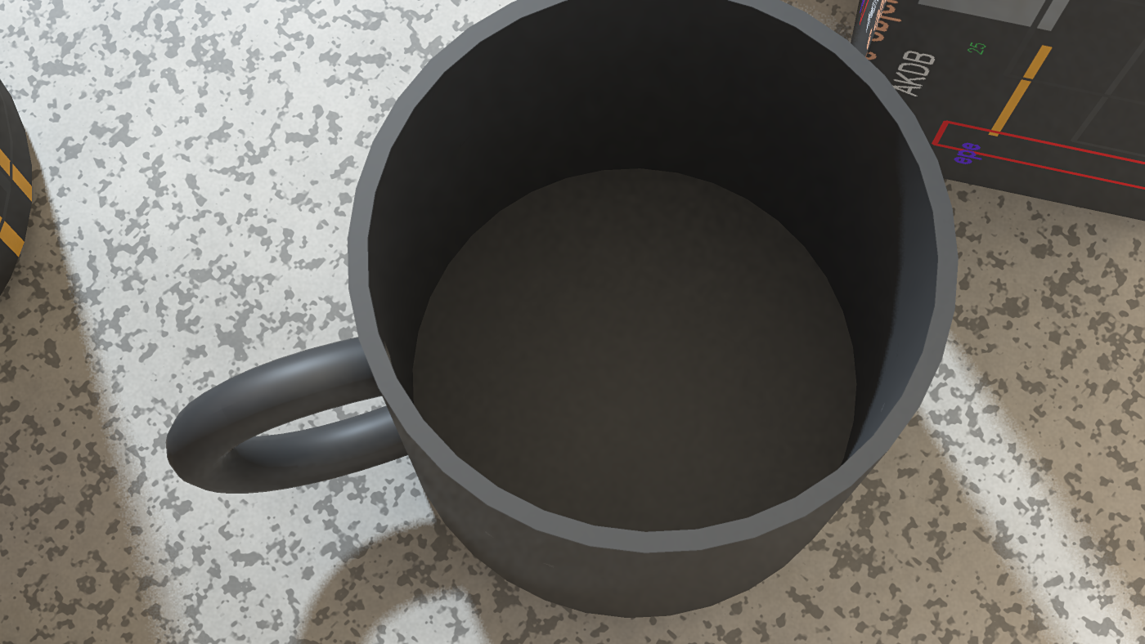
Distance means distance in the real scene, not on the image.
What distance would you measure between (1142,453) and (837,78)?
11.1 cm

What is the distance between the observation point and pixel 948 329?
262 millimetres

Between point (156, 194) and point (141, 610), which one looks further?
point (156, 194)

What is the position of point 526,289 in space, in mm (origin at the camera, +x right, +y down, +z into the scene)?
(-9, -6, 346)

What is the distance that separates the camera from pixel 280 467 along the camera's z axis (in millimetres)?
311

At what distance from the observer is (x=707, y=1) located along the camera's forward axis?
279 millimetres

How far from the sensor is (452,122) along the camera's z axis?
29.3 cm

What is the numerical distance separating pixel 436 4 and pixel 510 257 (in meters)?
0.058

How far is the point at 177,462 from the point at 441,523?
68mm

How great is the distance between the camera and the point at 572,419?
1.113ft

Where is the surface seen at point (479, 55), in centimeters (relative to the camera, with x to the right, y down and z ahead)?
(-1.5, -4.2, 27.9)

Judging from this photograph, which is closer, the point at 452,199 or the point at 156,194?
the point at 452,199

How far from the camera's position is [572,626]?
33.3 cm

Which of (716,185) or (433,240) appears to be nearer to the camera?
(433,240)

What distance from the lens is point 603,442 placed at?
0.338m

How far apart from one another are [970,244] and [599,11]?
0.354 ft

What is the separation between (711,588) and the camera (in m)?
0.305
